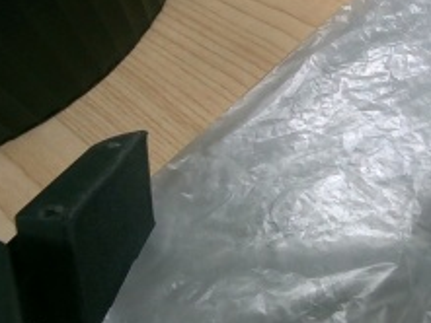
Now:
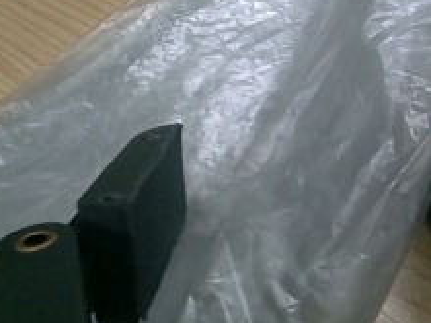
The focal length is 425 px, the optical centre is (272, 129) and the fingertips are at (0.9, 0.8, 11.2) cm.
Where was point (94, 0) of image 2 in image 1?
[245, 42]
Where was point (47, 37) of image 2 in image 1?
[207, 81]
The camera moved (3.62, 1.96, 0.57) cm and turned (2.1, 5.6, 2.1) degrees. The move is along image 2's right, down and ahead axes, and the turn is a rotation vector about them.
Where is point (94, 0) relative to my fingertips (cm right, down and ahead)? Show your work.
In image 1: (245, 42)
Lens distortion: small
Corrected for the turn = (245, 42) rotated by (-2.1, -5.6, -2.1) degrees = (200, 59)
Disparity in x = 200 - 94 = 106 px
Pixels from centre = 200 - 272 = -72 px
Depth = (focal length × move right - pixels from centre × move ahead) / disparity = (425 × 3.62 - (-72) × 0.57) / 106 = (1538.5 - (-41.04)) / 106 = 1579.54 / 106 = 14.9 cm
Right of the camera = (x - centre x) × depth / focal length = (94 - 272) × 14.9 / 425 = -6.2 cm
Down from the camera = (y - centre y) × depth / focal length = (0 - 129) × 14.9 / 425 = -4.5 cm
From the fingertips = (right, down, depth) - fingertips = (-6.2, -4.5, 14.9) - (0.9, 0.8, 11.2) = (-7.1, -5.3, 3.7) cm
Between the fingers? no
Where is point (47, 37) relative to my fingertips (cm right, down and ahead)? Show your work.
In image 1: (207, 81)
Lens distortion: small
Corrected for the turn = (207, 81) rotated by (-2.1, -5.6, -2.1) degrees = (163, 99)
Disparity in x = 163 - 47 = 116 px
Pixels from centre = 163 - 272 = -109 px
Depth = (focal length × move right - pixels from centre × move ahead) / disparity = (425 × 3.62 - (-109) × 0.57) / 116 = (1538.5 - (-62.13)) / 116 = 1600.63 / 116 = 13.8 cm
Right of the camera = (x - centre x) × depth / focal length = (47 - 272) × 13.8 / 425 = -7.3 cm
Down from the camera = (y - centre y) × depth / focal length = (37 - 129) × 13.8 / 425 = -3.0 cm
From the fingertips = (right, down, depth) - fingertips = (-7.3, -3.0, 13.8) - (0.9, 0.8, 11.2) = (-8.2, -3.8, 2.6) cm
Between the fingers? no
